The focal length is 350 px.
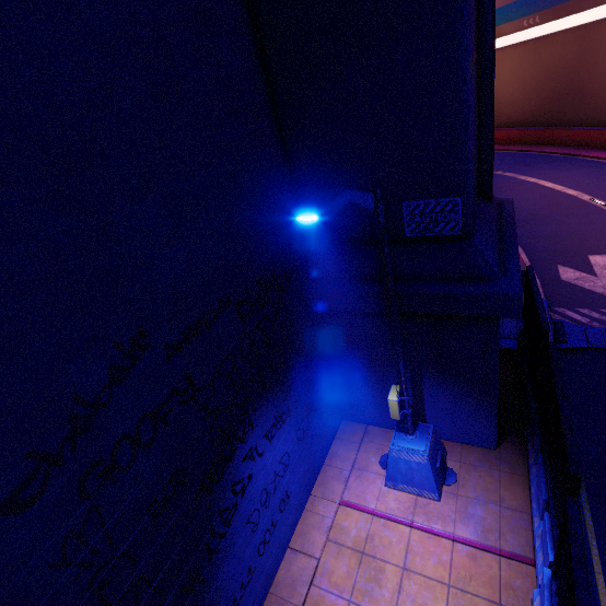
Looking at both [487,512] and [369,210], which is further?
[487,512]

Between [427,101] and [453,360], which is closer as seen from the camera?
[427,101]

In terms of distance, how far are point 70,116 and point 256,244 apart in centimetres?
281

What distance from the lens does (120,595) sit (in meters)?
3.76

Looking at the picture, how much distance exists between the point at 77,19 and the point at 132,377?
11.0ft

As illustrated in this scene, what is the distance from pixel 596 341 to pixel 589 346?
0.96ft

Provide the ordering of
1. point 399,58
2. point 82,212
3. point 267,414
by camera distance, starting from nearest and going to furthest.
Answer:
1. point 82,212
2. point 399,58
3. point 267,414

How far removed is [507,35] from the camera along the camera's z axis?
1058 inches

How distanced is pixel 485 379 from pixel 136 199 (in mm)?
6200

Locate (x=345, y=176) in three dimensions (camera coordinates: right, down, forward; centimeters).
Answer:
(72, -216, 582)

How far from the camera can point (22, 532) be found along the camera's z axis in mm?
2973

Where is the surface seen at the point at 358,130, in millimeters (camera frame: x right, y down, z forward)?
(870, -2708, 5329)

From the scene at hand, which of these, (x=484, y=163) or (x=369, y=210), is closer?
(x=369, y=210)

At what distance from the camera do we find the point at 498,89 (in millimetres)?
29673

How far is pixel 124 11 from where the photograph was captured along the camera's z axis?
11.3ft

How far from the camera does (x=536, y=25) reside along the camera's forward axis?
965 inches

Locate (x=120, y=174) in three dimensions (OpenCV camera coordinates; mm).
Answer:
(-1803, -1286, 3500)

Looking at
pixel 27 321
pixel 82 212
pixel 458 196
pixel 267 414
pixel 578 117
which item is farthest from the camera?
pixel 578 117

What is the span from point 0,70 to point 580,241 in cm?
1735

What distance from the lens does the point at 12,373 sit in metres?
2.84

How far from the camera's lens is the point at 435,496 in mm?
6593

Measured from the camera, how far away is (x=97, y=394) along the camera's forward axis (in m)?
3.43

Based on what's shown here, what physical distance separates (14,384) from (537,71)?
3639cm
